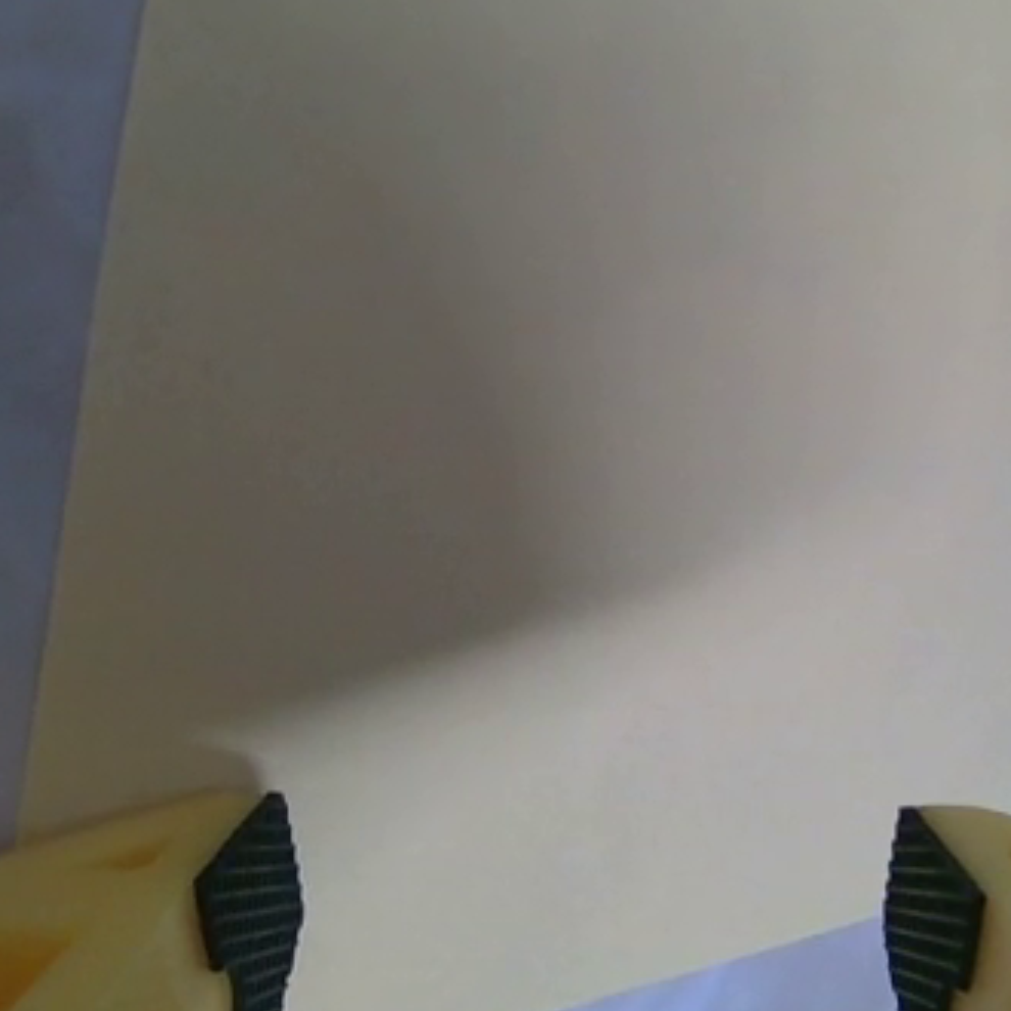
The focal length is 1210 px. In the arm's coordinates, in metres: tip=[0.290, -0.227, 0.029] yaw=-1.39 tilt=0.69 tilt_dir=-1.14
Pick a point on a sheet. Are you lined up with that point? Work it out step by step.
Sheet: at (696, 286)
Going straight down, the gripper lands at: (484, 769)
Error right in the image ~ 0.022 m
Error up in the image ~ 0.040 m
Image right, in the arm's axes = (cos(yaw), sin(yaw)) = (cos(-1.39), sin(-1.39)) = (0.180, -0.984)
Image up, in the arm's axes = (-sin(yaw), cos(yaw)) = (0.984, 0.180)
Move = error right * image right + error up * image up = 0.022 * (0.180, -0.984) + 0.040 * (0.984, 0.180) = (0.043, -0.014) m
Target = tip + move = (0.290, -0.227) + (0.043, -0.014) = (0.333, -0.241) m
Distance to move = sqrt(0.043**2 + (-0.014)**2) = 0.045 m
Lined up (within 0.02 m)? 0.045 >= 0.02, so no
